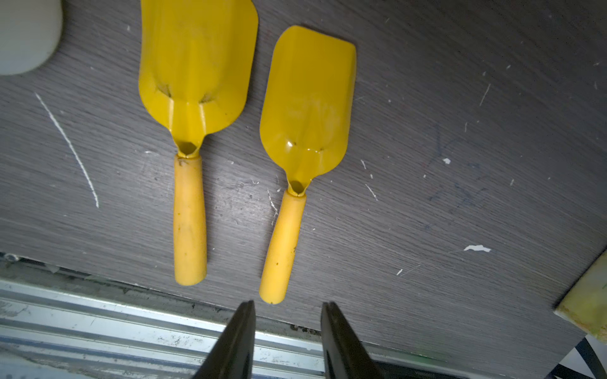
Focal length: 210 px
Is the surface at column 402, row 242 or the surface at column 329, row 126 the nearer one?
surface at column 329, row 126

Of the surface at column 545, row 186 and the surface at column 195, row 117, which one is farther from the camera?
surface at column 545, row 186

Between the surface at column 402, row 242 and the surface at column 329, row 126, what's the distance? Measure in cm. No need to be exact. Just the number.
14

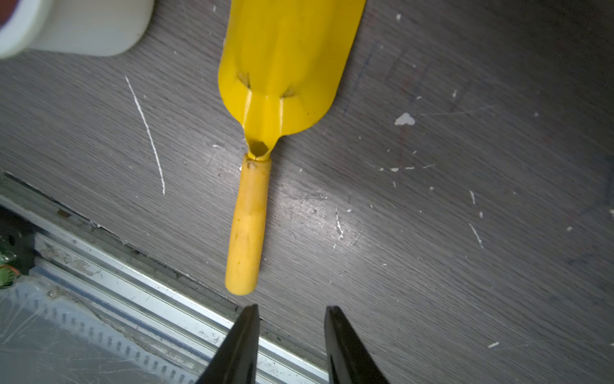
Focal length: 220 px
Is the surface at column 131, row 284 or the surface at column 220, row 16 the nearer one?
surface at column 220, row 16

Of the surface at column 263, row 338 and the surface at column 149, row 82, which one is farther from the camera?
surface at column 263, row 338

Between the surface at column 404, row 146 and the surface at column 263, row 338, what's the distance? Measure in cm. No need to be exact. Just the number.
20

